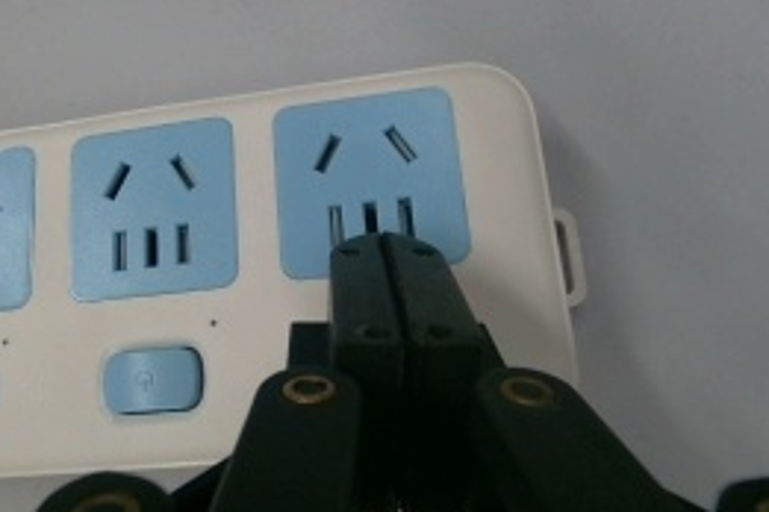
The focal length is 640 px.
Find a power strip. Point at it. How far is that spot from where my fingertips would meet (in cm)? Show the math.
Where the fingertips would meet: at (365, 275), depth ≈ 11.2 cm
Power strip: at (36, 289), depth ≈ 12.4 cm
Ahead = object depth - fingertip depth = 12.4 - 11.2 = 1.2 cm
Right of the fingertips ≈ -6.3 cm
Down from the fingertips ≈ 0.4 cm
Straight-line distance = sqrt(ahead^2 + right^2 + down^2) = sqrt(1.2^2 + (-6.3)^2 + 0.4^2) = 6.4 cm
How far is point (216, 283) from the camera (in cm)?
11.8
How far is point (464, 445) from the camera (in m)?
0.074
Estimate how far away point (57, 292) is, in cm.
12.3
